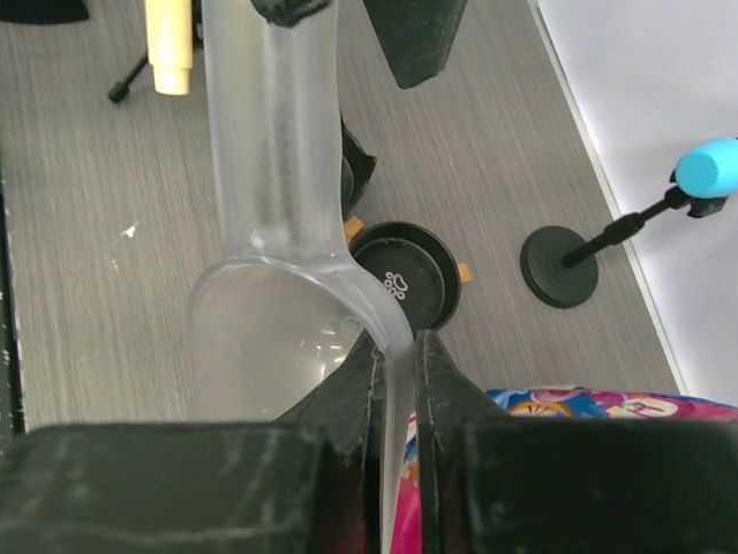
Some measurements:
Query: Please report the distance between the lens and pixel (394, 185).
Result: Roughly 61.2 cm.
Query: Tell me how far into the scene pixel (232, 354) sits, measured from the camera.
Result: Roughly 14.9 cm.
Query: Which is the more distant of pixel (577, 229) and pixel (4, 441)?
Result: Pixel (577, 229).
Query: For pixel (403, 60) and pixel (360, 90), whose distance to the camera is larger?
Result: Pixel (360, 90).
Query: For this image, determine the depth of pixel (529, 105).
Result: Roughly 71.0 cm.
